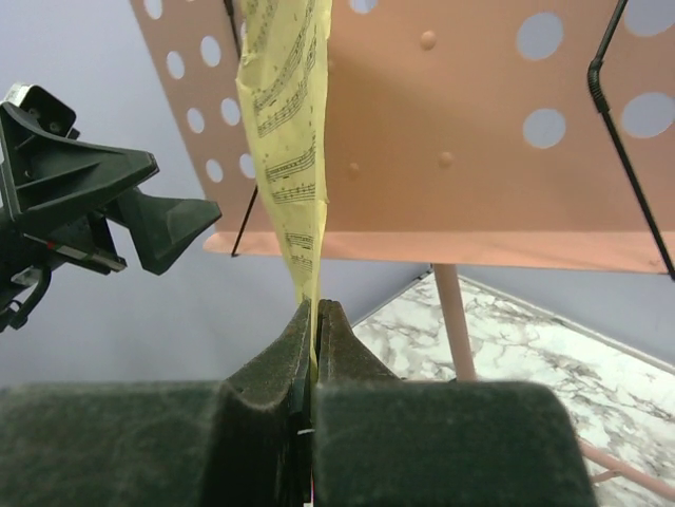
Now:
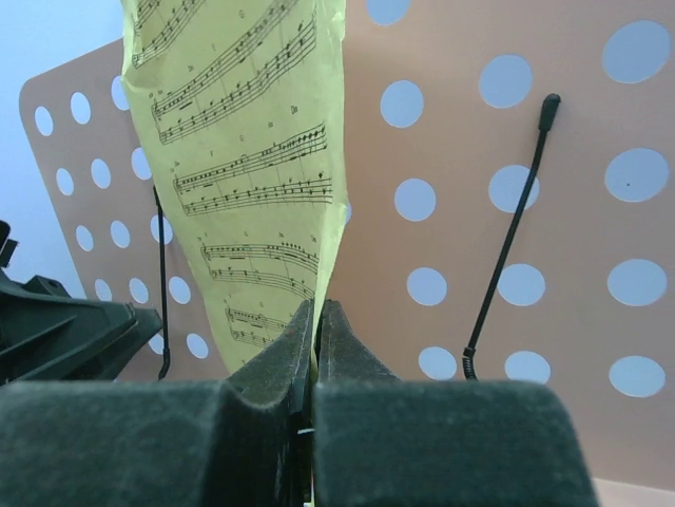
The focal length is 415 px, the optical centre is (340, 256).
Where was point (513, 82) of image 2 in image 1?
out of view
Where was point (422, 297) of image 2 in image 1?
[533, 50]
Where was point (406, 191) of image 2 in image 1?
out of view
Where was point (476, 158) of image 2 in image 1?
out of view
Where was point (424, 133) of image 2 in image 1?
out of view
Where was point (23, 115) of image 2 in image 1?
out of view
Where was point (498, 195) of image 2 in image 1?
out of view
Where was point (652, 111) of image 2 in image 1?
out of view
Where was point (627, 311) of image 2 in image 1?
out of view
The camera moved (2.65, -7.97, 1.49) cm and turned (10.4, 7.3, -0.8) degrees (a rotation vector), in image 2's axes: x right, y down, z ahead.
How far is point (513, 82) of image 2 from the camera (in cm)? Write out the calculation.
Match in image 1: out of view, so can't triangulate
Depth ≈ 16.2 cm
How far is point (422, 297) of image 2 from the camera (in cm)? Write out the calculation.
Match in image 1: (533, 50)
Lens distortion: small
Corrected for the turn = (533, 50) rotated by (-10.4, -7.3, 0.8) degrees = (464, 146)
Shift in y = 146 - 297 = -151 px
Pixels from centre = 146 - 256 = -110 px
Depth = (focal length * move down - pixels from centre * move ahead) / shift = (415 * (-7.97) - (-110) * 1.49) / (-151) = (-3307.55 - (-163.9)) / (-151) = -3143.65 / (-151) = 20.8 cm
